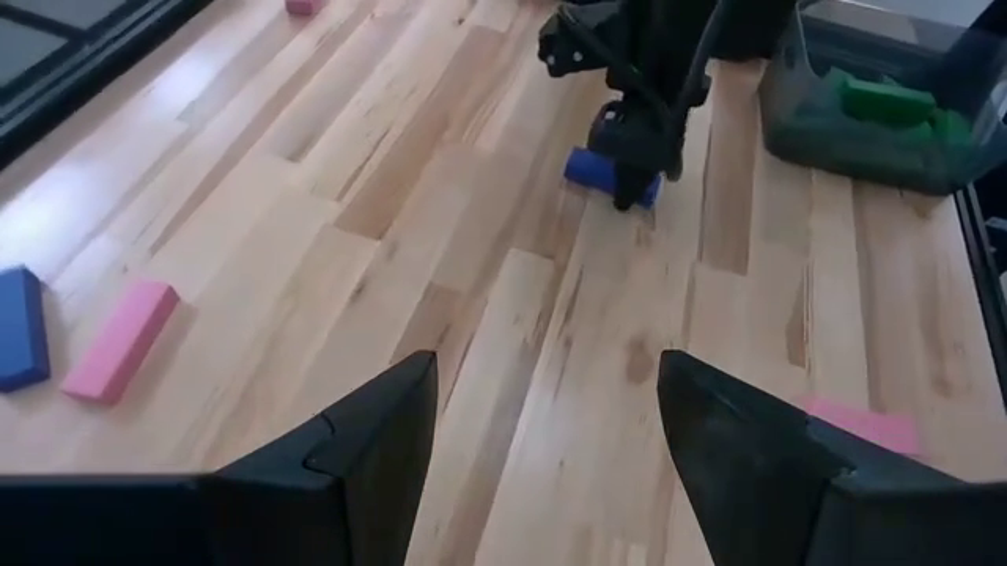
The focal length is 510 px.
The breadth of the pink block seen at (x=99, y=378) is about 1.1 inches.
